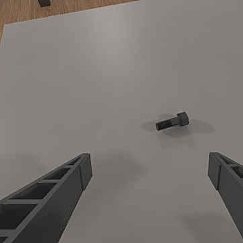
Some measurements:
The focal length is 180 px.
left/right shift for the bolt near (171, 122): right by 21 mm
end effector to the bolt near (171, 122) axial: 54 mm
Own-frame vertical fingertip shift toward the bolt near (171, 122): up
